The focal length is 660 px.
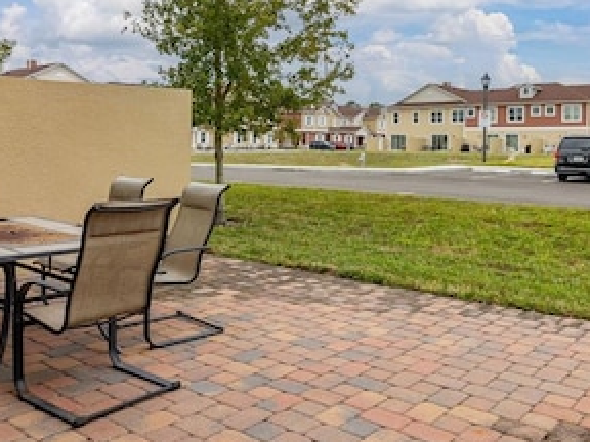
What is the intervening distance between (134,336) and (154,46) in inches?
298

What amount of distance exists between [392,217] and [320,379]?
7819 mm

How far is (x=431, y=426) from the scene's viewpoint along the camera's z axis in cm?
344

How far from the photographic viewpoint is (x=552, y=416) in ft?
11.6

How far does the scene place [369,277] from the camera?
6.91m

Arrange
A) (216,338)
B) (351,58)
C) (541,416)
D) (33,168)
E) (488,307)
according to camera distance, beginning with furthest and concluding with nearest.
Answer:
(351,58), (33,168), (488,307), (216,338), (541,416)

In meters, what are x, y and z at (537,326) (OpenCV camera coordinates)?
(1.95, 0.83, 5.26)

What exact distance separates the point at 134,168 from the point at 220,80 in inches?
132

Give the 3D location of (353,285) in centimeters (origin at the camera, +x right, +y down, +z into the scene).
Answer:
(60, 63, 671)

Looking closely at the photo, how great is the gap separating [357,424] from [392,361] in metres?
1.04

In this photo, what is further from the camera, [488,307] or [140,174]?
[140,174]

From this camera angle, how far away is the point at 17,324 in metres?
3.96

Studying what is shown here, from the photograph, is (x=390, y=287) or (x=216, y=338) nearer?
(x=216, y=338)

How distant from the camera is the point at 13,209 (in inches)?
283

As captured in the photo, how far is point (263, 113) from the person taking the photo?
11.4 metres

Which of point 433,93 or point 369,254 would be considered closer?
point 369,254

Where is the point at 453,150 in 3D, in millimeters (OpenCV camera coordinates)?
(14065, -6293, 57063)

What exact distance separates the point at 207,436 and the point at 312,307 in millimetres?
2552

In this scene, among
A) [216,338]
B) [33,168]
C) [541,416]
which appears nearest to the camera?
[541,416]

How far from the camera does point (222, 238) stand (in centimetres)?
955

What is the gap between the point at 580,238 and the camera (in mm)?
9294

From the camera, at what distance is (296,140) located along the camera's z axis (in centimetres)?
1277

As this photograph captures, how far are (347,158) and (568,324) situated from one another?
120ft
